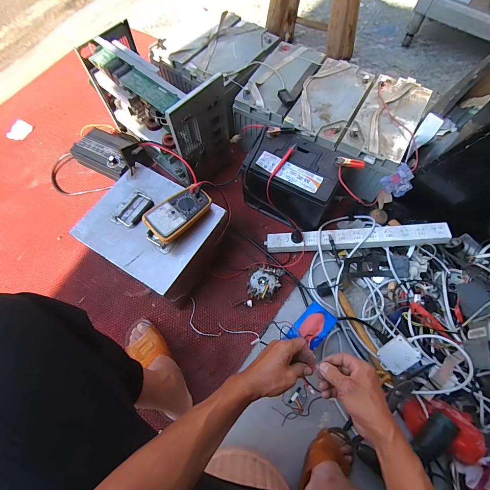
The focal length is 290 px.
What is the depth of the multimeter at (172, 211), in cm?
73.0
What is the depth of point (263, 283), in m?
0.811
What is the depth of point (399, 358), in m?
0.715
